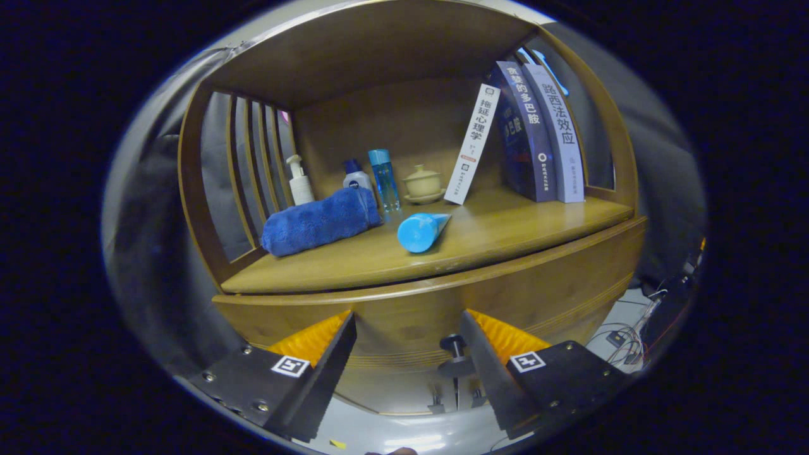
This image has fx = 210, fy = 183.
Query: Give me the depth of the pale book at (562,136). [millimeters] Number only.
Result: 185
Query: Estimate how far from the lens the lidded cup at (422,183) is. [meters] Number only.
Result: 0.375
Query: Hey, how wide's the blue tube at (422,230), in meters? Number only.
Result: 0.032
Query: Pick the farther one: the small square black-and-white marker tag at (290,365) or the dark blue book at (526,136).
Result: dark blue book
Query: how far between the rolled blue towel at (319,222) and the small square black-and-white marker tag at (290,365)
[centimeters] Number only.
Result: 21.8
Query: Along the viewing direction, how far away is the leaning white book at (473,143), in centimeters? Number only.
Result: 28.8
